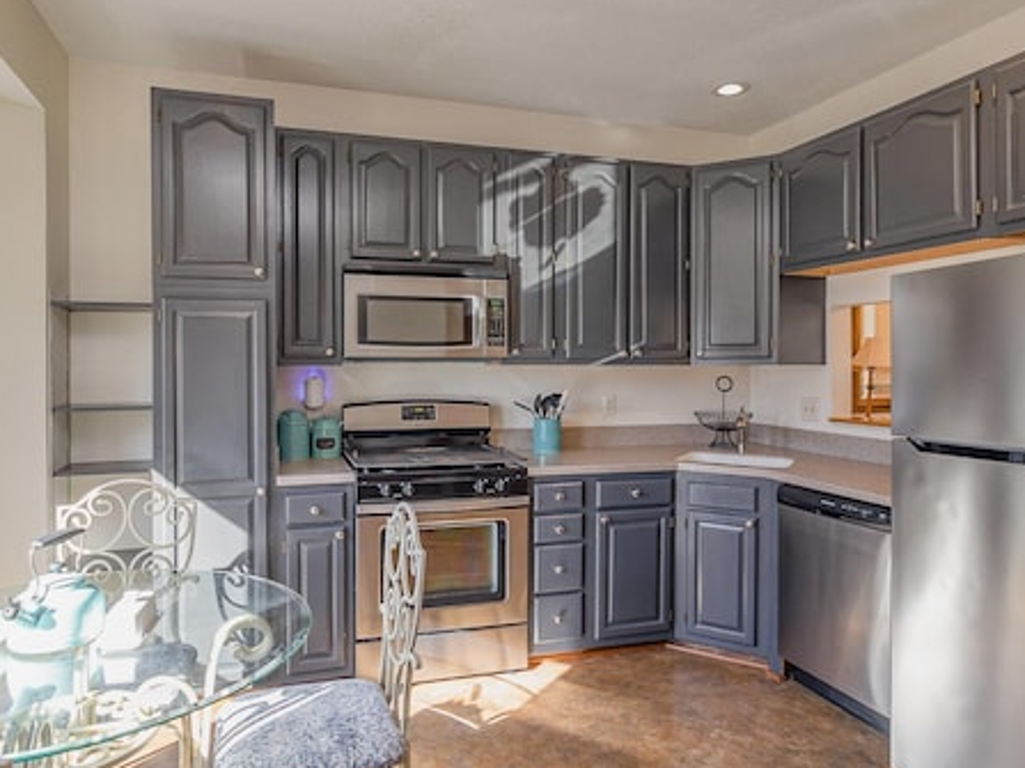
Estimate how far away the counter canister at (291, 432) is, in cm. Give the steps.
Edge pixels: (293, 409), (294, 461)
Physical span ≈ 24.9 cm
Span in pixels = √((294 − 293)² + (461 − 409)²) = 52 px
Focal length ≈ 660 px
Distance = focal length × physical span / span in pixels = 660 × 24.9 / 52 = 316.0 cm
